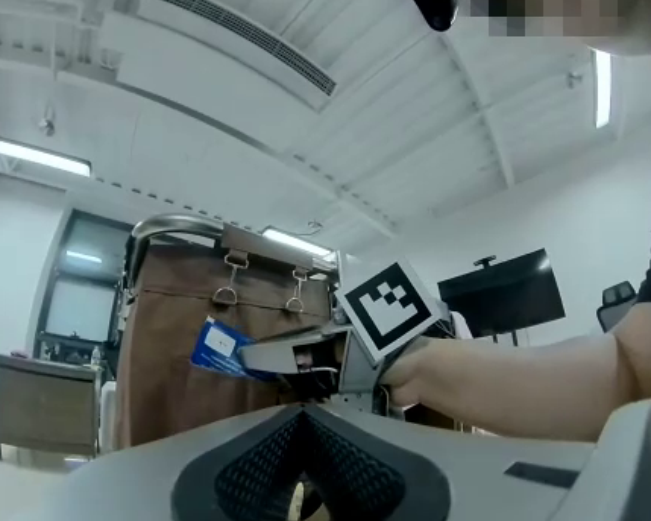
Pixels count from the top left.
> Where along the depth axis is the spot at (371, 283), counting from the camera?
Looks like 17.8 cm.
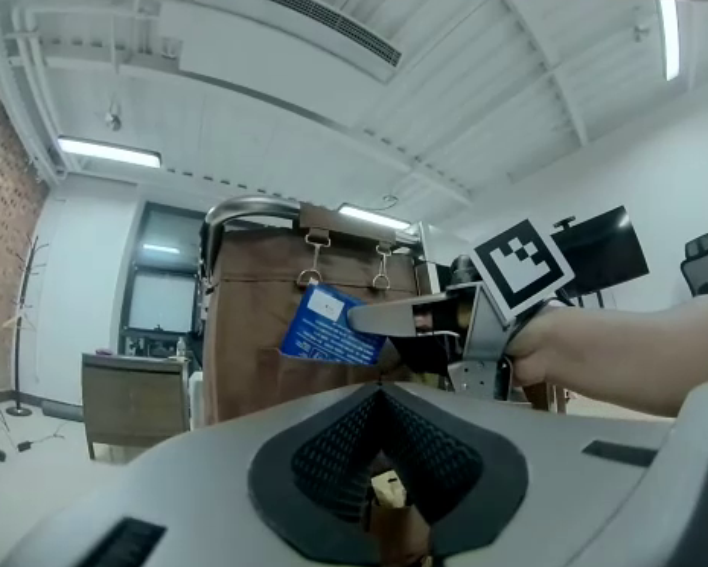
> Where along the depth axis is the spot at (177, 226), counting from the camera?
Looks like 285.1 cm.
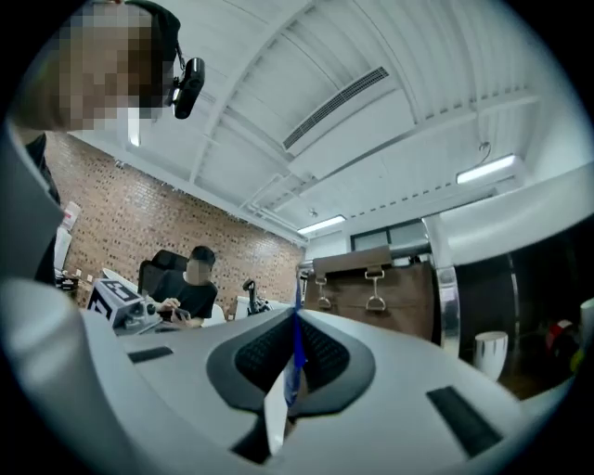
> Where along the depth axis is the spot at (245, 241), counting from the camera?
Looks like 303.3 cm.
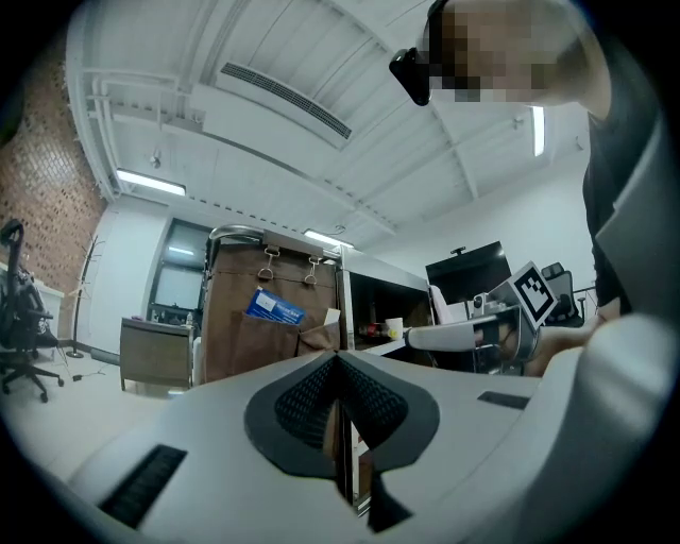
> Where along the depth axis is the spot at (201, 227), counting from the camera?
Looks like 270.0 cm.
